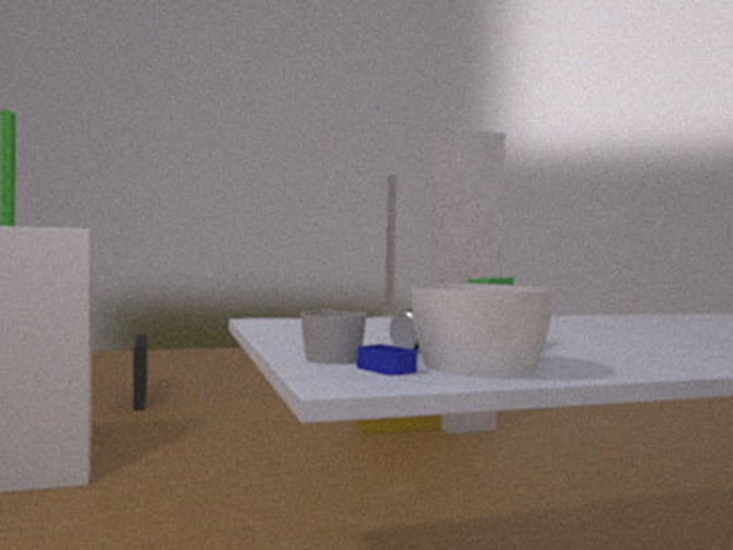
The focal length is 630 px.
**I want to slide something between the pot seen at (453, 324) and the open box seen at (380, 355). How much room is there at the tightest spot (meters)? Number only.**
0.019

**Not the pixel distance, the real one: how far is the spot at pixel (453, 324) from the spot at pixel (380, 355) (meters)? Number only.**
0.115

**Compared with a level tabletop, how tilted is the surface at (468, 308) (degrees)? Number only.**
86

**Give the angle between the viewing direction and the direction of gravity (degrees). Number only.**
88

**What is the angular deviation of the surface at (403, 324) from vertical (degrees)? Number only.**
0

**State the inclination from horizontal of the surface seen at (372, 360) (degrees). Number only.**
90

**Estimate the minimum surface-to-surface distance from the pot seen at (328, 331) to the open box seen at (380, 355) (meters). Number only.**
0.024

